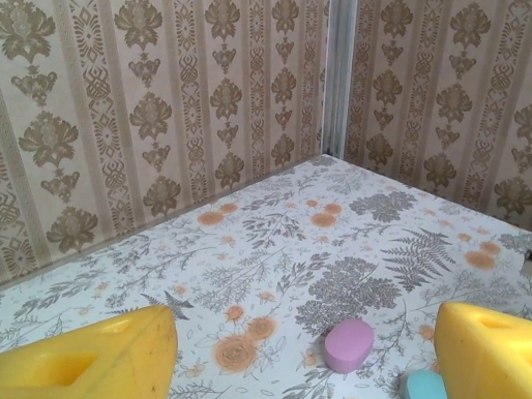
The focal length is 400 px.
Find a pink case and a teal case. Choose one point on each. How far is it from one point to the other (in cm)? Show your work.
Pink case: pixel (349, 345), depth ≈ 40.3 cm
Teal case: pixel (426, 397), depth ≈ 35.5 cm
Gap in the image plane ≈ 6.8 cm
Depth gap = 40.3 - 35.5 = 4.8 cm
Distance = sqrt(gap in the image plane^2 + depth gap^2) = sqrt(6.8^2 + 4.8^2) = 8.3 cm
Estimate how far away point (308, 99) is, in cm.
86.5
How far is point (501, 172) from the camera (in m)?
0.714
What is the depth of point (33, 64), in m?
0.474
